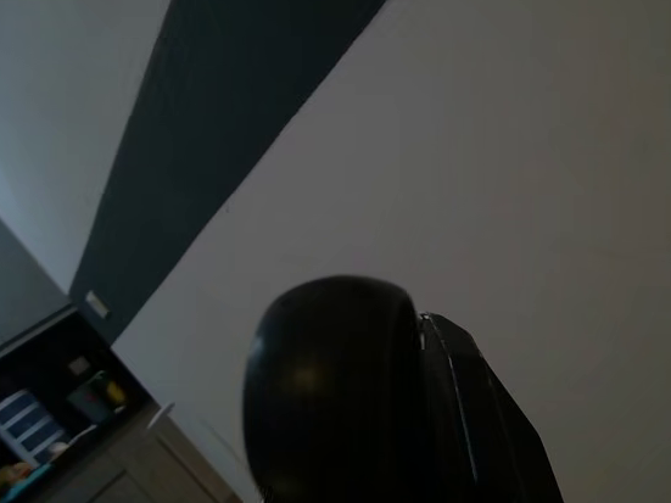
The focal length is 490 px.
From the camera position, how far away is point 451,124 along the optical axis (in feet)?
1.14

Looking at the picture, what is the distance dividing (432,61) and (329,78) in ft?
0.28

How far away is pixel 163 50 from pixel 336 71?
0.620 ft

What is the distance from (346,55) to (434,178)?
4.41 inches

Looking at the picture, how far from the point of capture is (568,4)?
0.27 m

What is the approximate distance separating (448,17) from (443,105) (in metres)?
0.06

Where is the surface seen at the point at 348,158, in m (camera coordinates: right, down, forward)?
(0.011, -0.077, 0.411)

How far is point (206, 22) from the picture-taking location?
409 mm

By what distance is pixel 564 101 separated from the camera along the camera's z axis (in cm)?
29.8

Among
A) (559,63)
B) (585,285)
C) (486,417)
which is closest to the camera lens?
(486,417)

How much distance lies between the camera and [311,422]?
0.07 meters

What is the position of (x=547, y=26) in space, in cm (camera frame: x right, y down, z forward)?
(12.3, -13.1, 28.1)

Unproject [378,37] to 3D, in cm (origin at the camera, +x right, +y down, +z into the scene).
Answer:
(3.0, -14.9, 34.1)

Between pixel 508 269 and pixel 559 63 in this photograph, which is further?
pixel 508 269

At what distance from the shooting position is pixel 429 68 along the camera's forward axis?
0.33m

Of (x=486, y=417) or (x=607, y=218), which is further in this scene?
(x=607, y=218)

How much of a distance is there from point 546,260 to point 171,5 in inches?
14.59

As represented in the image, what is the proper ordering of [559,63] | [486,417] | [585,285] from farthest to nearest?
[585,285] → [559,63] → [486,417]

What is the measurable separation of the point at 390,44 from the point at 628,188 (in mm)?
183

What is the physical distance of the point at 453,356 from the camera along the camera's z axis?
0.269 ft

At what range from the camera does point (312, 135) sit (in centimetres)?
42.1

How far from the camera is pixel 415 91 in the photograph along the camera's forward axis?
0.35m

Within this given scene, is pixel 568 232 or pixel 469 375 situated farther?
pixel 568 232
